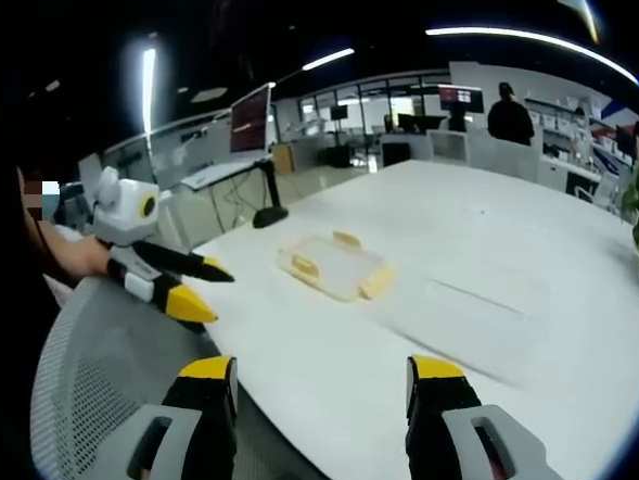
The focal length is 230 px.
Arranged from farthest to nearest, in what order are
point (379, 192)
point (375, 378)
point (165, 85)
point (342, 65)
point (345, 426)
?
point (342, 65) > point (165, 85) > point (379, 192) > point (375, 378) > point (345, 426)

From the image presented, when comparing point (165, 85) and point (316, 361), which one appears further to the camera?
point (165, 85)

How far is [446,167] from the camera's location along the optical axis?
0.940 meters

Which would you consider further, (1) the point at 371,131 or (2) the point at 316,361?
(1) the point at 371,131

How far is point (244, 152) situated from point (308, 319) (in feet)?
2.273

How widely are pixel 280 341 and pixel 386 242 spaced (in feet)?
0.865

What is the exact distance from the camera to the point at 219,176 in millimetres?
614

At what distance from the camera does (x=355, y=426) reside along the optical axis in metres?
0.150

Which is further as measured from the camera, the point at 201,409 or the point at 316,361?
the point at 316,361

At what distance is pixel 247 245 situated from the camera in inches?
19.20

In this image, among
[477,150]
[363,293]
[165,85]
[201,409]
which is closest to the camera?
[201,409]

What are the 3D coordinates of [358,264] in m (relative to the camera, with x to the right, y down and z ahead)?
(0.063, 0.039, 0.365)

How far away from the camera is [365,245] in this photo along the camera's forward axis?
41.7 cm

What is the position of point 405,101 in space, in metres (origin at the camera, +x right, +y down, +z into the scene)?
(1.909, -3.126, 4.226)

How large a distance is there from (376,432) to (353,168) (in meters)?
4.642

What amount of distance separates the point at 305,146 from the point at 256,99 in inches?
169.48

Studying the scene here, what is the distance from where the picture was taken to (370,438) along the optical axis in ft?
0.448

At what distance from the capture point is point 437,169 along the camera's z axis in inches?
35.50

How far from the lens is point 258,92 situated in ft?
2.086

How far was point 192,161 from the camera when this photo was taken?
14.440ft

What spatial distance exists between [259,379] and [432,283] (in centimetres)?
25.7

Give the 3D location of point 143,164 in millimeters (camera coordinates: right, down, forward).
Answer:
(-4009, -1783, 3922)

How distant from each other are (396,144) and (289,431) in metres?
4.399
